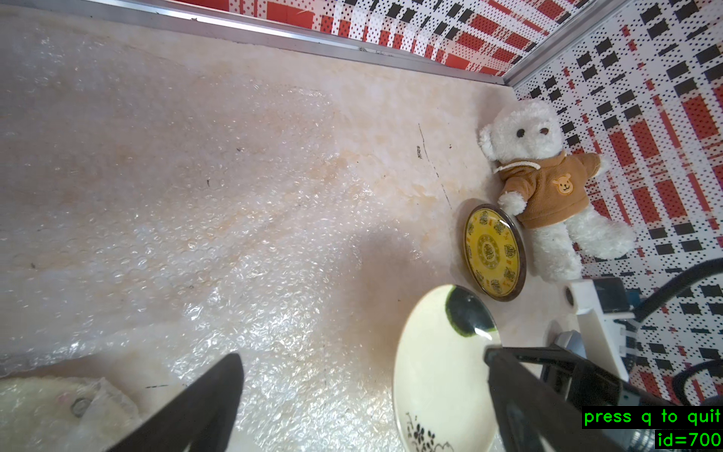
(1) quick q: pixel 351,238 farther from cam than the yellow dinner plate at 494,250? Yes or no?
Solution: no
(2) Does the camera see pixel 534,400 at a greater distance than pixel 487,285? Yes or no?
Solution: no
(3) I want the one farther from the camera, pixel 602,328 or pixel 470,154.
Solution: pixel 470,154
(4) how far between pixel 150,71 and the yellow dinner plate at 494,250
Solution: 50.8 cm
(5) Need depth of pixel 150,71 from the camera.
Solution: 25.2 cm
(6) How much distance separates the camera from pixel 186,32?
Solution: 28.2 cm
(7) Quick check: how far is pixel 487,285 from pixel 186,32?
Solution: 50.4 cm
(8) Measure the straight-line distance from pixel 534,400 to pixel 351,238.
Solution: 25.6 cm
